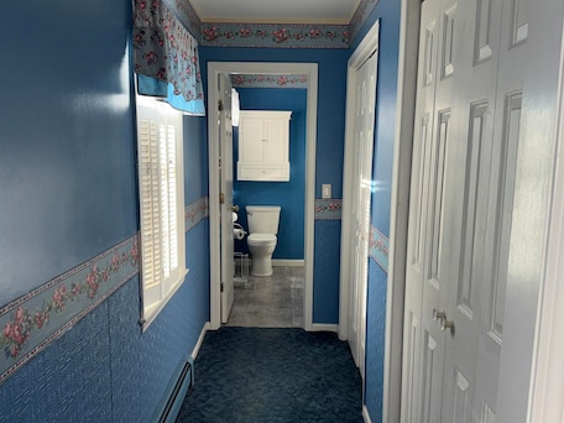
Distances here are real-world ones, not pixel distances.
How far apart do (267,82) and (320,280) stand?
2.96 m

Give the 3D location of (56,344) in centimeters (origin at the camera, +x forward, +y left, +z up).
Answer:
(137, 63, -37)

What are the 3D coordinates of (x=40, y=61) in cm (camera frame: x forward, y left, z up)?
(131, 62, 38)

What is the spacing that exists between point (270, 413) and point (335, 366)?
31.5 inches

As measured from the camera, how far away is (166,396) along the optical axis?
2575 millimetres

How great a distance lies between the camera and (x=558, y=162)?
784 mm

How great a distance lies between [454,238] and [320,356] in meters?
2.30

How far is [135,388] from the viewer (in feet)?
6.87

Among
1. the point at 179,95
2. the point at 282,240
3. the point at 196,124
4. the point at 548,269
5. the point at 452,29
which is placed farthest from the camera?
the point at 282,240

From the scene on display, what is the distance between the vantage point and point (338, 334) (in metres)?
4.03

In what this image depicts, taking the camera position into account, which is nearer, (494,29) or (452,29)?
(494,29)

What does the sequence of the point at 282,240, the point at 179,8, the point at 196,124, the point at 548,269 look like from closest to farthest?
the point at 548,269
the point at 179,8
the point at 196,124
the point at 282,240

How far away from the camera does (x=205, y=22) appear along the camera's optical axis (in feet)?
12.6

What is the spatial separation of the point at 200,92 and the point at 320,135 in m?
1.11

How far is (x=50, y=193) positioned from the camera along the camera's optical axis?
136cm

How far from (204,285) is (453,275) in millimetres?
2734

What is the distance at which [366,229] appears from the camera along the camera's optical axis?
10.3 ft

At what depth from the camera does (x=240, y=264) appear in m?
6.20

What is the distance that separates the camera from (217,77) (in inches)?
154

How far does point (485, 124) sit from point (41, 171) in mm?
1168

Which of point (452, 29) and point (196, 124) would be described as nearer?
point (452, 29)

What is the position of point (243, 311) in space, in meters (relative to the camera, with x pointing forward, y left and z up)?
(4.67, 0.37, -0.93)

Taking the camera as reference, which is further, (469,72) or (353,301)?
(353,301)
